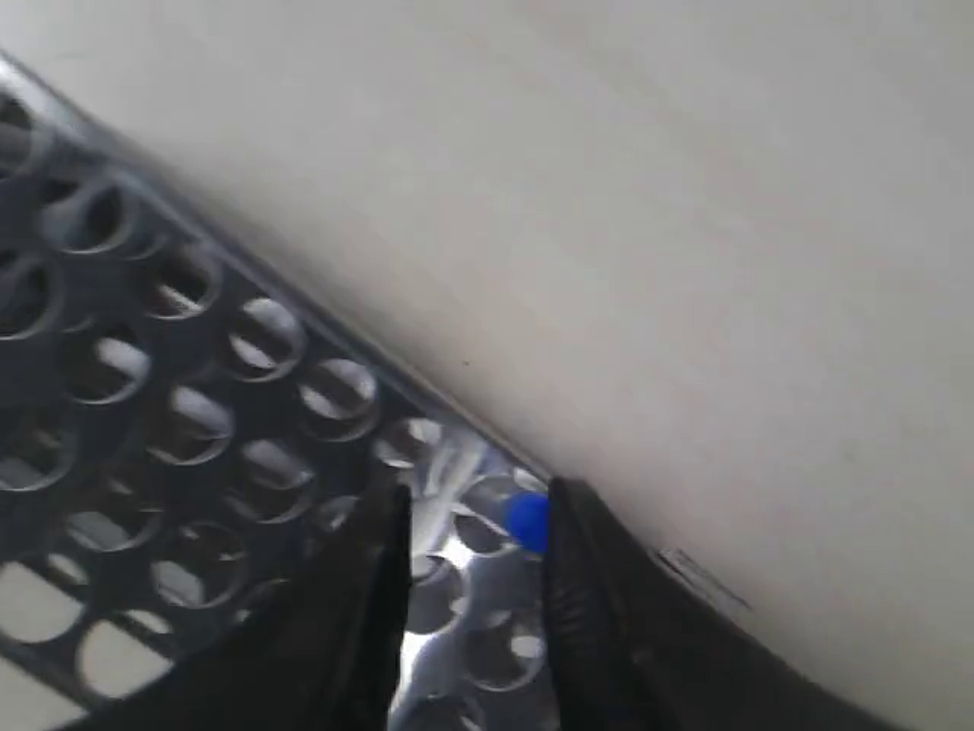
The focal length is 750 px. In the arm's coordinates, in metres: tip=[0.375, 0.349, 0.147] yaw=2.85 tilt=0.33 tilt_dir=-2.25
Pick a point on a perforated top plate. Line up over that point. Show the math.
Perforated top plate: at (312, 347)
Where the gripper would land: (439, 441)
Offset right in the picture ≈ -0.032 m
Offset up in the picture ≈ 0.025 m
Picture right, in the arm's axes = (cos(yaw), sin(yaw)) = (cos(2.85), sin(2.85)) = (-0.958, 0.287)
Picture up, in the arm's axes = (-sin(yaw), cos(yaw)) = (-0.287, -0.958)
Move = offset right × picture right + offset up × picture up = -0.032 × (-0.958, 0.287) + 0.025 × (-0.287, -0.958) = (0.023, -0.033) m
New position = tip + move = (0.375, 0.349) + (0.023, -0.033) = (0.398, 0.316) m
Length of the move = √(0.023² + (-0.033)²) = 0.040 m
Already lined up (within 0.02 m)? 0.040 ≥ 0.02, so no
